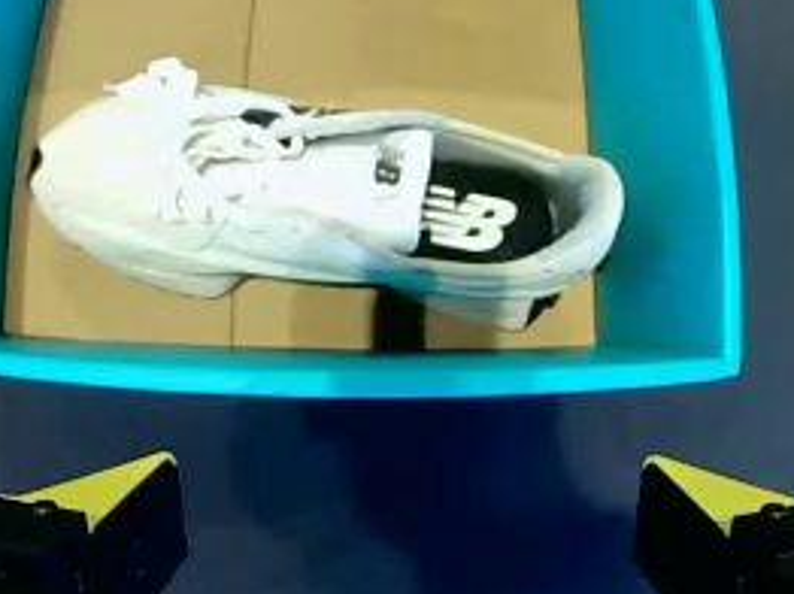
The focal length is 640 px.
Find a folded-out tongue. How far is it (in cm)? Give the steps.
Position in the image: (365, 180)
Edge pixels: (278, 172), (422, 193)
Apparent span = √((422 − 278)² + (193 − 172)²) = 146 px
Actual span ≈ 6.2 cm
Distance from the camera = focal length × actual span / apparent span = 640 × 6.2 / 146 = 27.2 cm
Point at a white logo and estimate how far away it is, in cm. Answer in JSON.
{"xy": [474, 219], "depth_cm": 32.2}
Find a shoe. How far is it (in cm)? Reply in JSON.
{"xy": [192, 186], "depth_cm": 26.5}
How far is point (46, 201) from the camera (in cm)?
28.3
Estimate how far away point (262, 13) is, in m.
0.367
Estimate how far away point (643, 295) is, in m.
0.312
